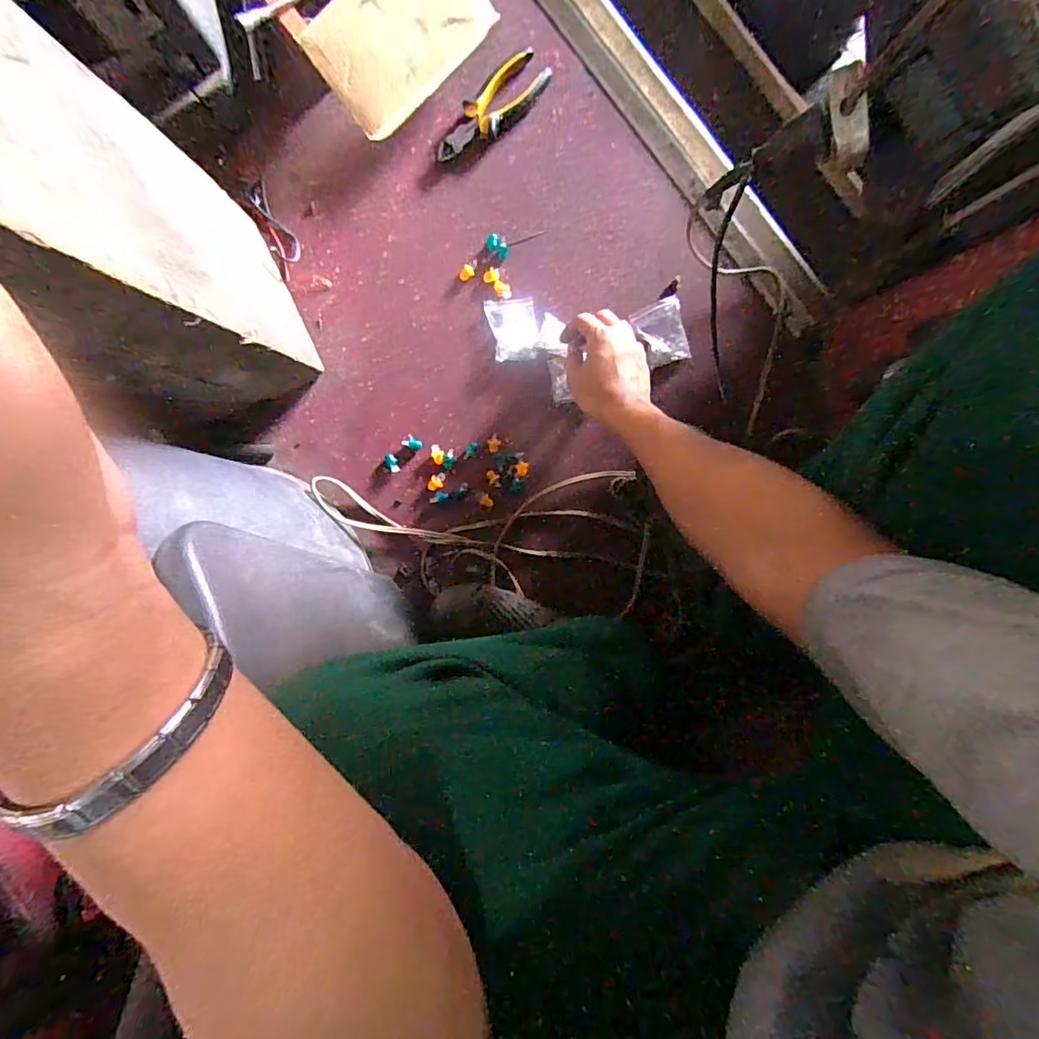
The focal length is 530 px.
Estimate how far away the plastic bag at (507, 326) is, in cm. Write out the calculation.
Endpoints: (511, 298), (511, 361)
Real size: about 7.6 cm
Apparent size = 361 - 298 = 63 px
Depth = focal length * real size / apparent size = 530 * 7.6 / 63 = 63.9 cm
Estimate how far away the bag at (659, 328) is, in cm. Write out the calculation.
Endpoints: (654, 302), (671, 364)
Real size: about 7.9 cm
Apparent size = sqrt((671 - 654)^2 + (364 - 302)^2) = 64 px
Depth = focal length * real size / apparent size = 530 * 7.9 / 64 = 65.4 cm
